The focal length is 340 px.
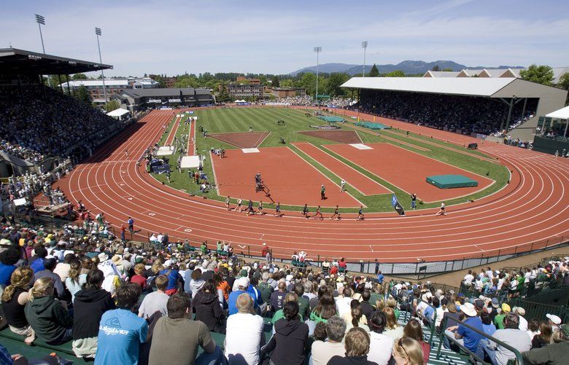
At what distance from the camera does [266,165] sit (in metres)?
41.8

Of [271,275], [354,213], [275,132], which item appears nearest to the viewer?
[271,275]

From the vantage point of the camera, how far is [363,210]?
2827 cm

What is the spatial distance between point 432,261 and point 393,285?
6.41m

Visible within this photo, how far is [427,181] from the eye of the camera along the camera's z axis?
115 feet

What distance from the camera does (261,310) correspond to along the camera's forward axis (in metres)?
7.87

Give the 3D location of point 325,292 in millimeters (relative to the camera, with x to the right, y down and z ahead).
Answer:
(889, 2375, 7375)

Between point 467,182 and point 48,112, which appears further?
point 48,112

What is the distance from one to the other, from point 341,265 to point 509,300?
787 cm

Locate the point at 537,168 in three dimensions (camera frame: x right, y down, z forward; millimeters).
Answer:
(29396, -1612, 39781)

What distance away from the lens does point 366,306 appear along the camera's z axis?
6.77m

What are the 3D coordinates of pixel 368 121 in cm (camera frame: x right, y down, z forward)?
(1839, -1349, 7531)

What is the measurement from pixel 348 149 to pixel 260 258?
107ft

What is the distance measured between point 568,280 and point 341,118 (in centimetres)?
6463

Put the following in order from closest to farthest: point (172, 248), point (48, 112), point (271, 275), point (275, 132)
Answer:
point (271, 275) → point (172, 248) → point (48, 112) → point (275, 132)

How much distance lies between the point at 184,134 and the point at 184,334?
59535 millimetres

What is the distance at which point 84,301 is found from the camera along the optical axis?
204 inches

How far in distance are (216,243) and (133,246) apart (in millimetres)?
5737

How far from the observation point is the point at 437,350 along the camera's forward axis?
23.8 ft

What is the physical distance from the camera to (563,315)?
10.6 meters

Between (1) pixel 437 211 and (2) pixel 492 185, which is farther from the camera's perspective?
(2) pixel 492 185

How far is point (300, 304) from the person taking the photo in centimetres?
767

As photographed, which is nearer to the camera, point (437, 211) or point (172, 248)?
point (172, 248)
